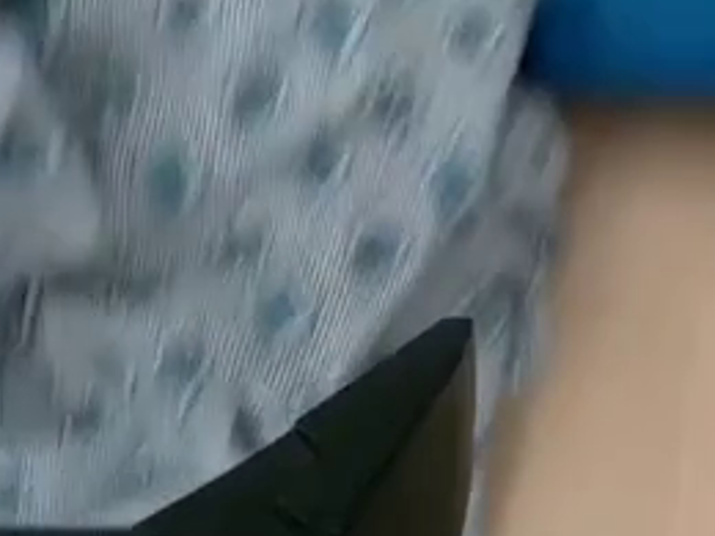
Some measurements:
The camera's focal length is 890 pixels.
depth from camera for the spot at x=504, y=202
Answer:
roughly 278 mm
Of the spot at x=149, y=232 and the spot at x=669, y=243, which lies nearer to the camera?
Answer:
the spot at x=149, y=232
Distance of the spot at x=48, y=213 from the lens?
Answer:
roughly 238 mm
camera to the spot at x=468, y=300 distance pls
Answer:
roughly 276 mm
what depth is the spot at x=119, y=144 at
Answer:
roughly 266 mm
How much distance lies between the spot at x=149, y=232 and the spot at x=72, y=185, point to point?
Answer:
roughly 28 mm
